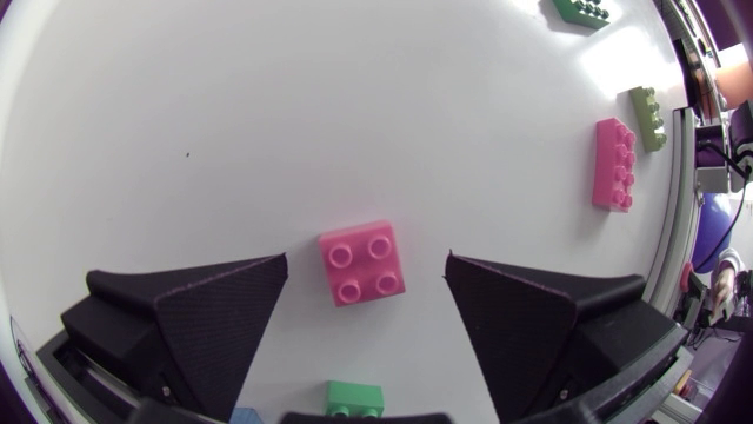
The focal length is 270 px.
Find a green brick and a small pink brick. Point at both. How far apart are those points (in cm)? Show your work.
Green brick: pixel (354, 399), depth ≈ 11.2 cm
Small pink brick: pixel (359, 249), depth ≈ 10.6 cm
Difference across the image ≈ 8.9 cm
Depth difference = 11.2 − 10.6 = 0.6 cm
Straight-line distance = √(difference across the image² + depth difference²) = √(8.9² + 0.6²) = 8.9 cm
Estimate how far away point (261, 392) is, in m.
0.123
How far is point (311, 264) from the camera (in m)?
0.125
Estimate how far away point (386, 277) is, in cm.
10.5
